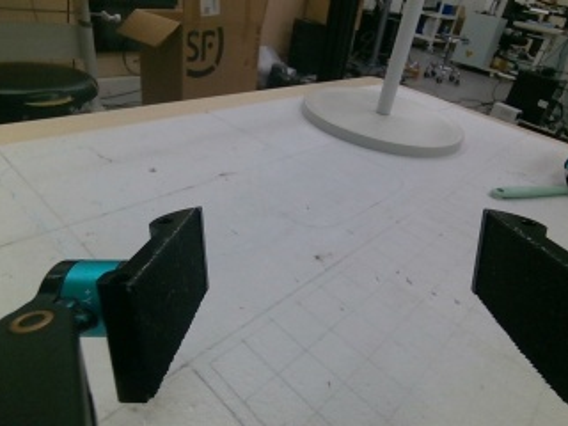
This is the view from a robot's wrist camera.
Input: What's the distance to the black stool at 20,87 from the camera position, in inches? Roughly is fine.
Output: 38
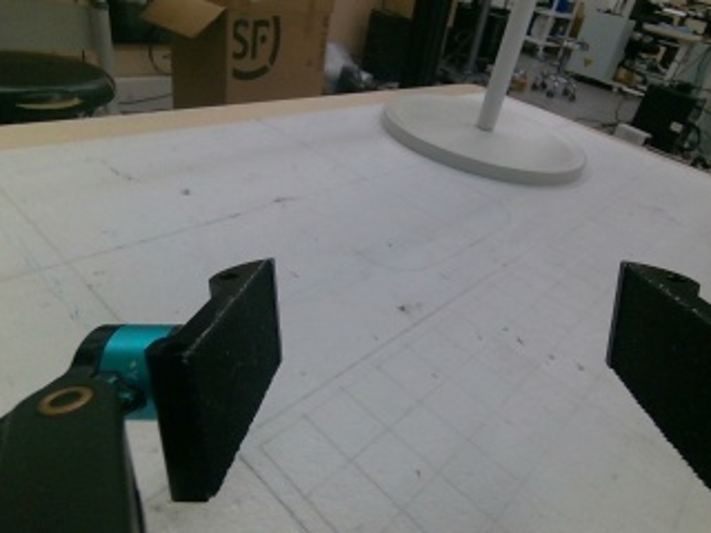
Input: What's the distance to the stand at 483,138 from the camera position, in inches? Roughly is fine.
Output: 18
